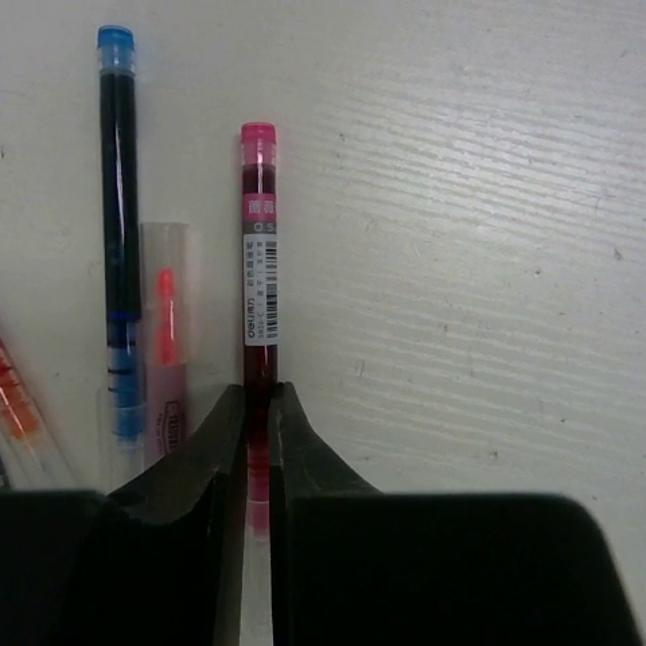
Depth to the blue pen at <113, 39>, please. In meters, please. Estimated at 0.139 meters.
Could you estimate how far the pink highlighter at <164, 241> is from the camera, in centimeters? 14.5 centimeters or so.
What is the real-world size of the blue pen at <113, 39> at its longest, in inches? It's about 4.6 inches long.
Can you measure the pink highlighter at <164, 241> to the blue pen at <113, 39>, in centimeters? Roughly 5.4 centimeters.
